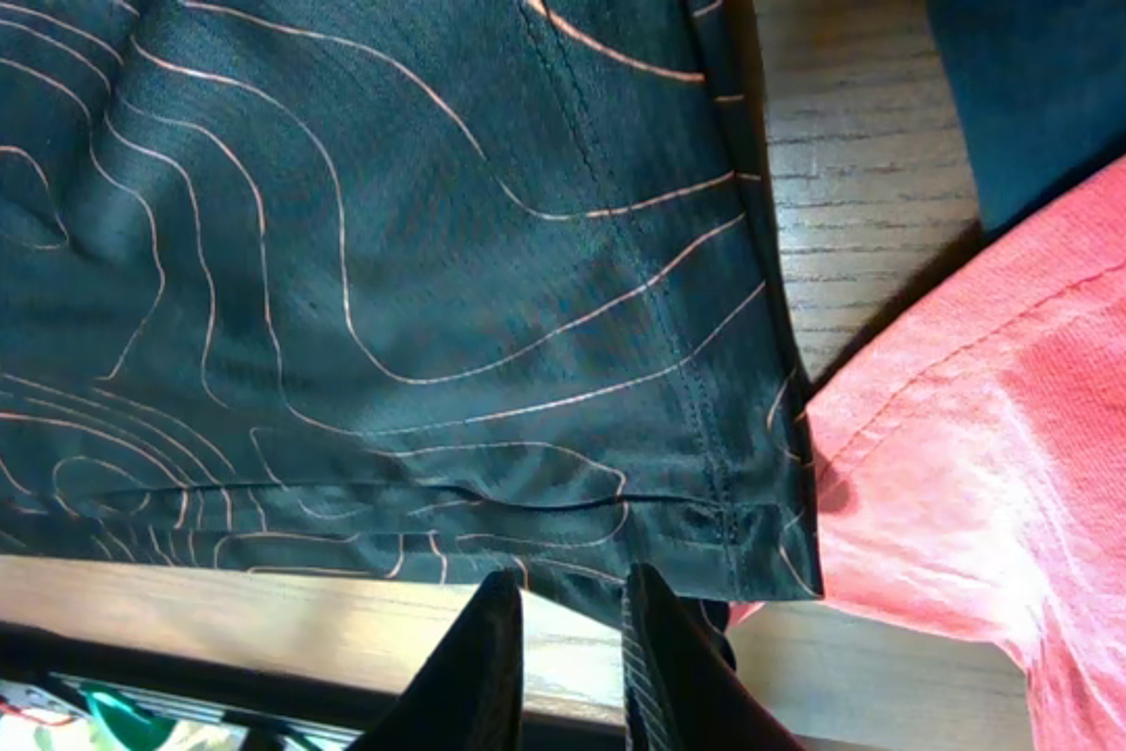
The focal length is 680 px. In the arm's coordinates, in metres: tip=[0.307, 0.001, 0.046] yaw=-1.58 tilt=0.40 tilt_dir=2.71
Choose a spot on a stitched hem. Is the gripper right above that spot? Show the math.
Stitched hem: pixel (699, 520)
Where the gripper would land: (615, 359)
Error right in the picture ≈ 0.022 m
Error up in the picture ≈ -0.042 m
Picture right, in the arm's axes = (cos(yaw), sin(yaw)) = (cos(-1.58), sin(-1.58)) = (-0.009, -1.000)
Picture up, in the arm's axes = (-sin(yaw), cos(yaw)) = (1.000, -0.009)
Move = error right × picture right + error up × picture up = 0.022 × (-0.009, -1.000) + (-0.042) × (1.000, -0.009) = (-0.042, -0.022) m
Target = tip + move = (0.307, 0.001) + (-0.042, -0.022) = (0.265, -0.021) m
Length of the move = √((-0.042)² + (-0.022)²) = 0.047 m
Lined up (within 0.02 m)? 0.047 ≥ 0.02, so no
